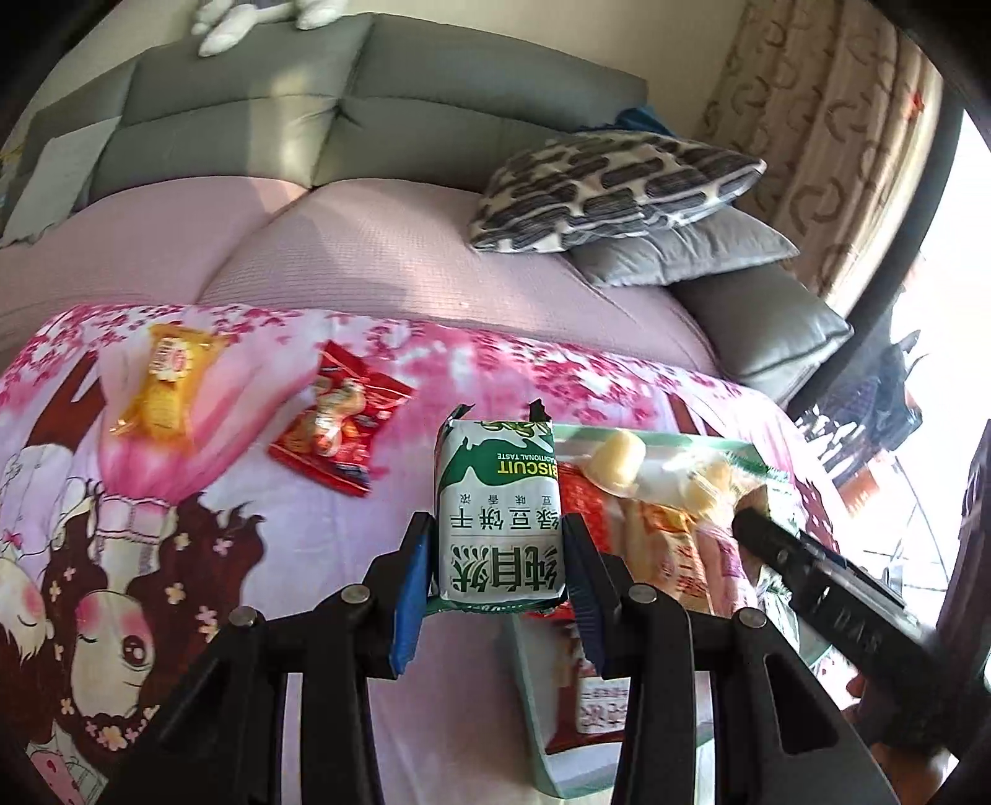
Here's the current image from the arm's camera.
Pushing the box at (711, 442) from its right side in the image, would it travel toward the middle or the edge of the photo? the middle
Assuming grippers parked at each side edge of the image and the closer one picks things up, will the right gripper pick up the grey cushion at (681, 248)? yes
